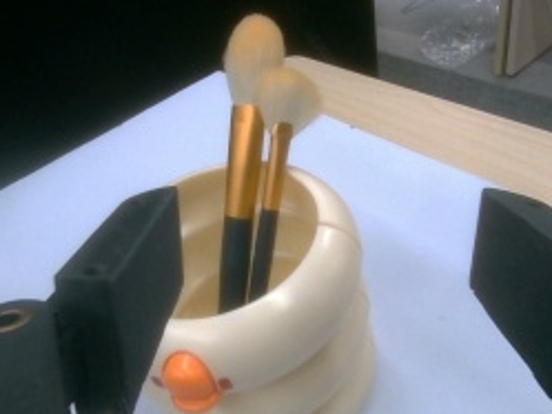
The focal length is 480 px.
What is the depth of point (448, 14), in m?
1.94
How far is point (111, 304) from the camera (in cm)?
6.8
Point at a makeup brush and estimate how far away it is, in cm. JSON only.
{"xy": [256, 40], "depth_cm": 18.3}
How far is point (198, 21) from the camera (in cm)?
91.2
